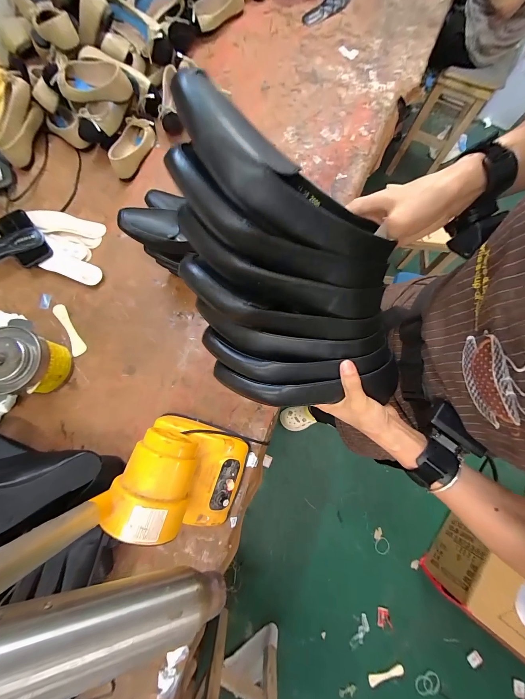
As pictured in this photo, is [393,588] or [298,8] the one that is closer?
[298,8]

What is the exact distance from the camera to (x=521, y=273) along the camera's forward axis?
0.621 ft

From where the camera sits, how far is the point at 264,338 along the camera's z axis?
11.46 inches

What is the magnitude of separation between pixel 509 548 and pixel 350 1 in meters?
1.529

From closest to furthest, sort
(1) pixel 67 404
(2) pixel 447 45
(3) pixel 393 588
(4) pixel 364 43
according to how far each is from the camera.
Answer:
(1) pixel 67 404 → (4) pixel 364 43 → (2) pixel 447 45 → (3) pixel 393 588

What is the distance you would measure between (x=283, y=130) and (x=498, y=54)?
104.6cm

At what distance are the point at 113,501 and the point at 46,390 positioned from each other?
0.359 meters

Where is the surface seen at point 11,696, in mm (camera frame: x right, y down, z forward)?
(-147, 203, 153)

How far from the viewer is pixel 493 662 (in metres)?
1.112

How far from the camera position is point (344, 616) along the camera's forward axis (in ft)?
3.917

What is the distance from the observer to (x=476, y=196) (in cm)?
25.2

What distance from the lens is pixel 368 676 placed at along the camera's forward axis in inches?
42.28

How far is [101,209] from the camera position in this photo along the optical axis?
72.8 cm

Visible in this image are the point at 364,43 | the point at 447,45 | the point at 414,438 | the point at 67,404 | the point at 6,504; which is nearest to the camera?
the point at 414,438

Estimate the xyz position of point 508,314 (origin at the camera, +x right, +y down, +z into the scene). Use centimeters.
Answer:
(18.0, -2.5, 19.0)

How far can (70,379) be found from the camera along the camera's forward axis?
2.037 ft

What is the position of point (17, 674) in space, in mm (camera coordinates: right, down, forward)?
(-149, 198, 158)

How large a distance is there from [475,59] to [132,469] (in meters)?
1.866

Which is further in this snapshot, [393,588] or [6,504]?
[393,588]

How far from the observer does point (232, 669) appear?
2.998 ft

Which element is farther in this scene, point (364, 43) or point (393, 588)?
point (393, 588)

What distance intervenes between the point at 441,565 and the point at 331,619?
0.550 metres

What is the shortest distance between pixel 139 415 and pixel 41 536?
334 mm
